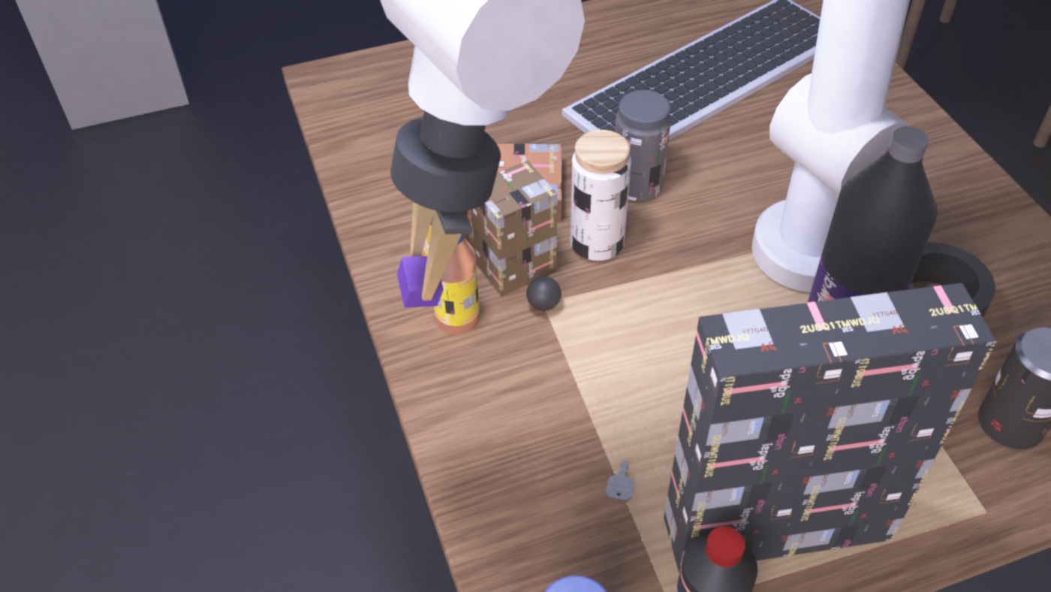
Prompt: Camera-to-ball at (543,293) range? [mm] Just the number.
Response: 1142

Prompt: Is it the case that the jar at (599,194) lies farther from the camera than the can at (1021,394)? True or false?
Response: True

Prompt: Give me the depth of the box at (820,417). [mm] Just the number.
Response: 791

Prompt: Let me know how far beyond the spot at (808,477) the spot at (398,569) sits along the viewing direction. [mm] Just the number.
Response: 938

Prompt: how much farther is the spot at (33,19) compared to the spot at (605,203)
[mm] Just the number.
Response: 1217

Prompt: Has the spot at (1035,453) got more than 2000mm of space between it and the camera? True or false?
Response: False

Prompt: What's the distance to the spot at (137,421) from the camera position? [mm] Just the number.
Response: 2011

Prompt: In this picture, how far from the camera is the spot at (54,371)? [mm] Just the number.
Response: 2095

